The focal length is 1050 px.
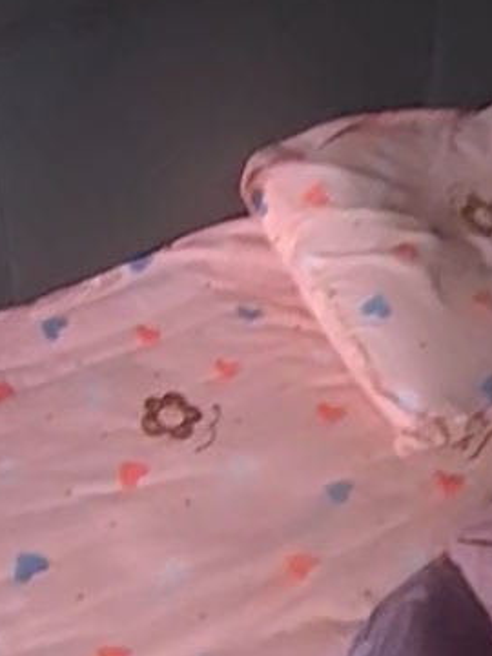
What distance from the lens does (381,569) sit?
1.003m

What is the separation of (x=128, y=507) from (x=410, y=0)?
74.6 cm

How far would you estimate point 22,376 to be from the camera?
1157mm

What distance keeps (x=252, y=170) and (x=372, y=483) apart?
395mm

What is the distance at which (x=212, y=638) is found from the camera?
0.952 m

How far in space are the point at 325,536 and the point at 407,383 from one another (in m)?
0.193

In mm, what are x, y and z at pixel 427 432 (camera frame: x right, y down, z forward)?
(189, 107, 1120)

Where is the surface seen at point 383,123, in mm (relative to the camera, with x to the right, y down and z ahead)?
(176, -262, 1322)

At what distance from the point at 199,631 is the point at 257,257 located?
47.4cm

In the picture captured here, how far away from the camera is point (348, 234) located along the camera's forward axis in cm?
123.0

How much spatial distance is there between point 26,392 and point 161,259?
243mm

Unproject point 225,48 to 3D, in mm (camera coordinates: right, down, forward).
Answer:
(-25, -336, 1230)

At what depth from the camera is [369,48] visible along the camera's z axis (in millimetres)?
1347

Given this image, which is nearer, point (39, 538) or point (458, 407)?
point (39, 538)

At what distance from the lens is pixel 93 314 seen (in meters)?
1.231

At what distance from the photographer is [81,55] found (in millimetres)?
1121

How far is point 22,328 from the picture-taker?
119.1 centimetres

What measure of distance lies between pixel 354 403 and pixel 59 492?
324mm

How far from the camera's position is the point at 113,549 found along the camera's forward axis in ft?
3.336
